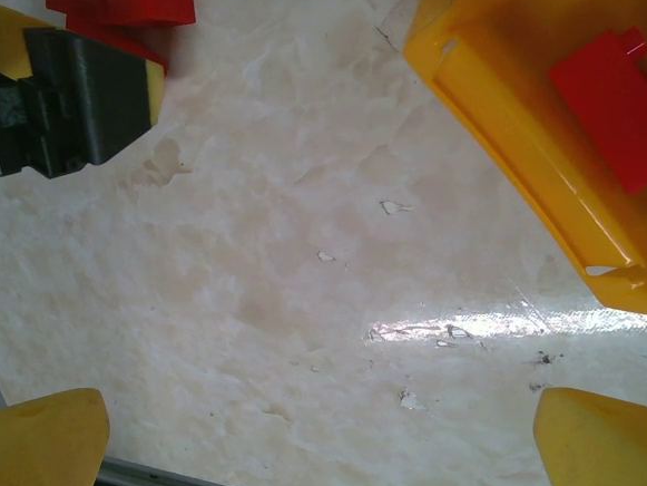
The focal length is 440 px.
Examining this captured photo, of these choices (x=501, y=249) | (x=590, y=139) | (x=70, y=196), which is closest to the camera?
(x=590, y=139)

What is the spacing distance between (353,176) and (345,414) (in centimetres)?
15.7

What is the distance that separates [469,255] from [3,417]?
184 millimetres

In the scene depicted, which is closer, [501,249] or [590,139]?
[590,139]

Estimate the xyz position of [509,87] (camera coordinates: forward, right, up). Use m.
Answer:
(0.139, 0.059, 0.049)

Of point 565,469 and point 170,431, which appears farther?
point 170,431

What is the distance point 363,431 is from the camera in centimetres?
28.1

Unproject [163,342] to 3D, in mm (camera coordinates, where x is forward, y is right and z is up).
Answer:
(364, -134, -83)

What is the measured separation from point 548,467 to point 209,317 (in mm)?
265

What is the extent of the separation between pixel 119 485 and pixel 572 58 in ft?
1.94

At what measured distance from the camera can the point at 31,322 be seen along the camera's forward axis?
486mm

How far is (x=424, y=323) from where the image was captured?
0.762 feet

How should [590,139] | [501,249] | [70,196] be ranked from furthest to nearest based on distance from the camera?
[70,196]
[501,249]
[590,139]

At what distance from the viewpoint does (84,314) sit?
1.370ft

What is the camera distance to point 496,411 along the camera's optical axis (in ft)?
0.75

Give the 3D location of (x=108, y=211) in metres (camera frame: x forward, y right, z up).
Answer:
(0.342, -0.170, 0.025)

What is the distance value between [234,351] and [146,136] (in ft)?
0.53

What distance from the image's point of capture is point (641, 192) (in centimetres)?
16.3

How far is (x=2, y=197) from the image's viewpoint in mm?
424

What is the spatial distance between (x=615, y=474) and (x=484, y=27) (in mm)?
139

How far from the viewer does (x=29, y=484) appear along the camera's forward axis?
69 mm

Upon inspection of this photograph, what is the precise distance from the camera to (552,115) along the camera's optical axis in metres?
0.14

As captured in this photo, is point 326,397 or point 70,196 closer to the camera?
point 326,397
